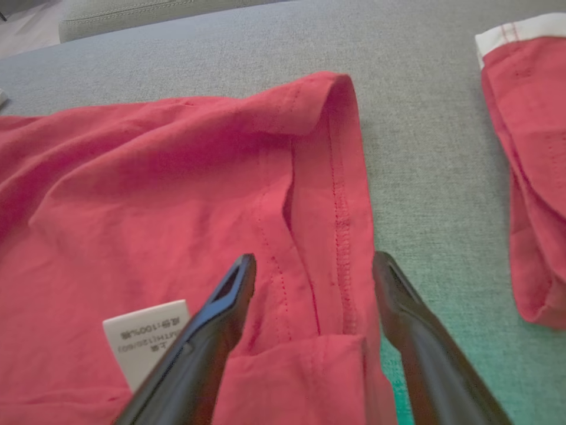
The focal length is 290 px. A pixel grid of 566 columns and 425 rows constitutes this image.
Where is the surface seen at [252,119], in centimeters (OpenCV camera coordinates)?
(-1.4, -4.4, 14.4)

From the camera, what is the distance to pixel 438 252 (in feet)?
0.382

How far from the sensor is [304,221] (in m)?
0.129

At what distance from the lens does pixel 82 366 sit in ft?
0.377

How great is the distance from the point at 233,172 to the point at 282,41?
134mm

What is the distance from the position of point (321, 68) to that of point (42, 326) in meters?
0.205

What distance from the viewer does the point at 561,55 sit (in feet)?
0.401

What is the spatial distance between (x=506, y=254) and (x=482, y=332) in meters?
0.035

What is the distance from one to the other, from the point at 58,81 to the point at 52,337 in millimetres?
225

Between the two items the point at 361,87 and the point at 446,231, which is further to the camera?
the point at 361,87

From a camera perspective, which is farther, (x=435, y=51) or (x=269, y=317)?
(x=435, y=51)

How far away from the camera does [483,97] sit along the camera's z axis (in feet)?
0.520

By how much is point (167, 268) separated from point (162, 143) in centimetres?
6.1

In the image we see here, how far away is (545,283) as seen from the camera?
0.306ft

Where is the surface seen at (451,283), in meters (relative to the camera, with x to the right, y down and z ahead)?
(0.068, 0.028, 0.109)

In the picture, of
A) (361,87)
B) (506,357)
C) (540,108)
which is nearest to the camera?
(506,357)

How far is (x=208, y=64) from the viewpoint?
0.225 m

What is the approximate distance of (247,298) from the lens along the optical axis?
9.3cm

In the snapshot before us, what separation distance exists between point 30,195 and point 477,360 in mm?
229

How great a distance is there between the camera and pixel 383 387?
9.1 centimetres

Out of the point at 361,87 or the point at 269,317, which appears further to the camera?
the point at 361,87

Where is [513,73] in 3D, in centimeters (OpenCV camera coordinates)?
(10.8, -6.6, 13.0)

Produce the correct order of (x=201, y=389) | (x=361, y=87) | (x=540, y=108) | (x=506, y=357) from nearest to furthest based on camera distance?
(x=201, y=389) → (x=506, y=357) → (x=540, y=108) → (x=361, y=87)
